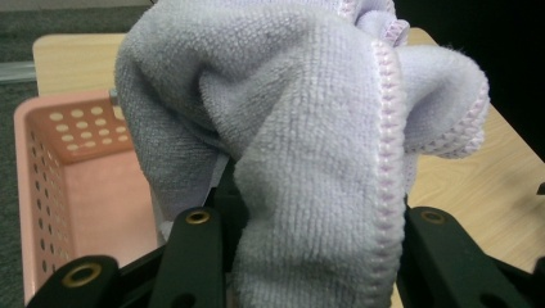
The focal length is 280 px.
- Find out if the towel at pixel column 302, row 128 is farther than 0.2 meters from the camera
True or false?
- False.
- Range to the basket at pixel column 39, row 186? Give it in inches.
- 8.3 inches.
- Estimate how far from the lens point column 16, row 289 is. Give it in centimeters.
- 72.9 centimeters.
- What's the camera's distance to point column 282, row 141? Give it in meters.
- 0.063 meters.
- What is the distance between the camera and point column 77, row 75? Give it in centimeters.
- 34.6 centimeters.
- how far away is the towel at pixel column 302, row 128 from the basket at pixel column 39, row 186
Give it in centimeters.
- 24.0 centimeters.
